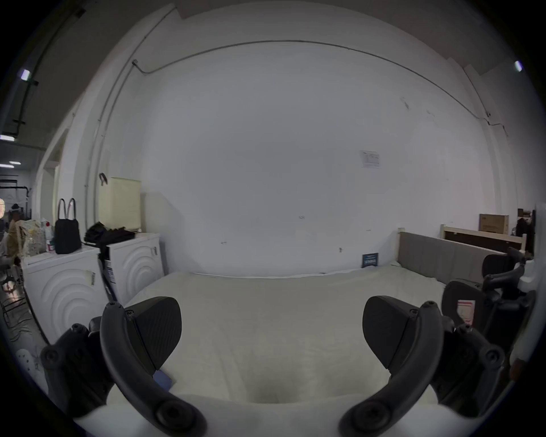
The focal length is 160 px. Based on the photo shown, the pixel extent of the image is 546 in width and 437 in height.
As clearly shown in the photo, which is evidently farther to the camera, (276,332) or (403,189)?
(403,189)

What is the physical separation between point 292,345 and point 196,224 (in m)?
1.19

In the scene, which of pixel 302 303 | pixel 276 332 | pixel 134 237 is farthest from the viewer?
pixel 134 237

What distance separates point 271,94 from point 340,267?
67.20 inches

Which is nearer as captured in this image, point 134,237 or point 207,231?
point 134,237

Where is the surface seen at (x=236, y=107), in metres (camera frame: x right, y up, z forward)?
(-0.344, 1.040, 1.245)

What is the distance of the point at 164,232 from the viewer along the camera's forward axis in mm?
1332

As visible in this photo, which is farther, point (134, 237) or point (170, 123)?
point (170, 123)

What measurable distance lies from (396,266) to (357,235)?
475 millimetres

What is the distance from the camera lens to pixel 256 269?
131.1 cm

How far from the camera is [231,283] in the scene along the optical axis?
105.8 cm

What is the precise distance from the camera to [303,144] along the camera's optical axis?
4.095ft

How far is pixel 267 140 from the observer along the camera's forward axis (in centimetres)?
125.6

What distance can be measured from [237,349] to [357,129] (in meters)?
1.77

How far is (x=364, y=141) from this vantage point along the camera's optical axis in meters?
1.23

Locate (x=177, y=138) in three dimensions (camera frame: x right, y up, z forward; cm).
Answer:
(-94.6, 79.4, 128.1)

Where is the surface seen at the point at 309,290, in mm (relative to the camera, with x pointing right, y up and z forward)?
(232, -457, 953)

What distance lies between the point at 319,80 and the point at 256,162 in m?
1.12

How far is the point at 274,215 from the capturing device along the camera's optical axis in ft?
4.22

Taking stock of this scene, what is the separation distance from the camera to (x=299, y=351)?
463 millimetres

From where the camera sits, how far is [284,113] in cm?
123.6

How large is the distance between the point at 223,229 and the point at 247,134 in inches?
32.81

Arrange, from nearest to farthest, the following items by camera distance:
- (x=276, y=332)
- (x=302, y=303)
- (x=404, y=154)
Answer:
1. (x=276, y=332)
2. (x=302, y=303)
3. (x=404, y=154)
